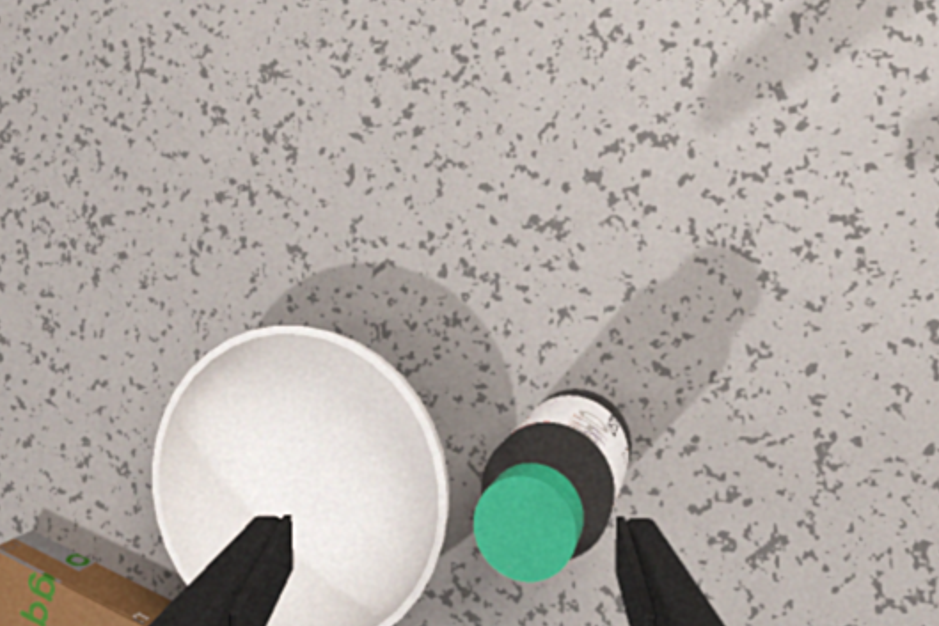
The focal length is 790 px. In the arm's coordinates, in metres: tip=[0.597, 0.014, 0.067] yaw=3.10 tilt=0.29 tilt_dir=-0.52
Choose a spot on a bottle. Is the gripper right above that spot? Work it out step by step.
Bottle: at (552, 485)
Where the gripper would land: (529, 449)
Offset right in the image ≈ 0.011 m
Offset up in the image ≈ -0.005 m
Image right, in the arm's axes = (cos(yaw), sin(yaw)) = (cos(3.10), sin(3.10)) = (-0.999, 0.042)
Image up, in the arm's axes = (-sin(yaw), cos(yaw)) = (-0.042, -0.999)
Move = offset right × image right + offset up × image up = 0.011 × (-0.999, 0.042) + (-0.005) × (-0.042, -0.999) = (-0.011, 0.005) m
Target = tip + move = (0.597, 0.014) + (-0.011, 0.005) = (0.586, 0.019) m
Length of the move = √((-0.011)² + 0.005²) = 0.012 m
Lined up (within 0.02 m)? 0.012 < 0.02, so yes
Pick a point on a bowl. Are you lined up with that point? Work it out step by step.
Bowl: at (309, 463)
Where the gripper would land: (529, 449)
Offset right in the image ≈ -0.114 m
Offset up in the image ≈ -0.035 m
Image right, in the arm's axes = (cos(yaw), sin(yaw)) = (cos(3.10), sin(3.10)) = (-0.999, 0.042)
Image up, in the arm's axes = (-sin(yaw), cos(yaw)) = (-0.042, -0.999)
Move = offset right × image right + offset up × image up = -0.114 × (-0.999, 0.042) + (-0.035) × (-0.042, -0.999) = (0.115, 0.030) m
Target = tip + move = (0.597, 0.014) + (0.115, 0.030) = (0.712, 0.044) m
Length of the move = √(0.115² + 0.030²) = 0.119 m
Lined up (within 0.02 m)? 0.119 ≥ 0.02, so no
